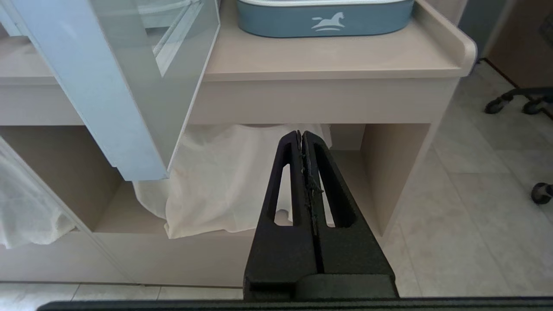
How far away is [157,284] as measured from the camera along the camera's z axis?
1068 millimetres

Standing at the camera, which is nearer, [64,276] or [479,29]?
[64,276]

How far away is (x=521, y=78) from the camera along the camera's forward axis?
1852 millimetres

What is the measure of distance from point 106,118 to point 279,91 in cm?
28.6

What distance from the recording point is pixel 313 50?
46.7 centimetres

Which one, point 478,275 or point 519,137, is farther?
point 519,137

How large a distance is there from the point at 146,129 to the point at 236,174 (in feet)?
1.648

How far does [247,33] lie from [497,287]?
4.158 feet

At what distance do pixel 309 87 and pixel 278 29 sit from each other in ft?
0.459

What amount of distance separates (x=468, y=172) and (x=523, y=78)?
989mm

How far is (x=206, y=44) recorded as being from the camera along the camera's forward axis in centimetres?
41.9

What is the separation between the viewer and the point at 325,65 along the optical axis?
427mm

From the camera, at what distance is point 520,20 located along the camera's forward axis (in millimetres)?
1777

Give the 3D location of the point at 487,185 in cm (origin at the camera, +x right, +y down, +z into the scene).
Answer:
(101.9, 14.6, 135.6)

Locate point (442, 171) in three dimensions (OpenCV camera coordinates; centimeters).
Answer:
(82.9, 7.9, 141.3)

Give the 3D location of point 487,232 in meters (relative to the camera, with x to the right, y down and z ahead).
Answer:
(0.904, 0.331, 1.201)

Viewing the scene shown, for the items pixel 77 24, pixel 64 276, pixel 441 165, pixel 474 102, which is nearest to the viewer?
pixel 77 24

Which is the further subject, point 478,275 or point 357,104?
point 478,275

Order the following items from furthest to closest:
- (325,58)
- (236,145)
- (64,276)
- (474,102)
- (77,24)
(474,102) → (64,276) → (236,145) → (325,58) → (77,24)

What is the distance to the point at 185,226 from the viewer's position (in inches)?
30.32

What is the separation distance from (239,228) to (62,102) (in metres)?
0.499

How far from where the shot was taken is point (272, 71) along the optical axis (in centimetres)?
42.0

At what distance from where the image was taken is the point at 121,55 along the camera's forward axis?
17.7 cm
